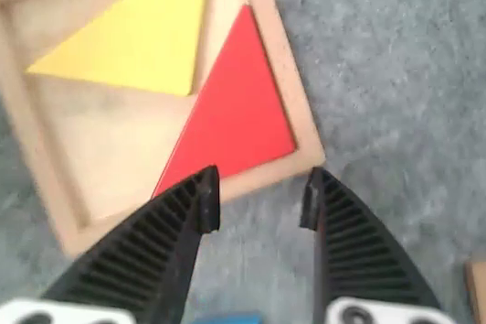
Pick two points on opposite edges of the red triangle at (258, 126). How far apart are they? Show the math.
True span ~ 5.0 cm
Opposite edges: (196, 98), (295, 143)
Apparent span = sqrt((295 - 196)**2 + (143 - 98)**2) = 109 px
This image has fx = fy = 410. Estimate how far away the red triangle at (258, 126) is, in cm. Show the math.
Depth = focal length * true span / apparent span = 410 * 5.0 / 109 = 18.8 cm
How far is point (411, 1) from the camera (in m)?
0.196
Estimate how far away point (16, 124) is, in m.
0.182
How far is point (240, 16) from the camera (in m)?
0.186
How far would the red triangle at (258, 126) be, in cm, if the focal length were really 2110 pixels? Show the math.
Depth = focal length * true span / apparent span = 2110 * 5.0 / 109 = 96.8 cm
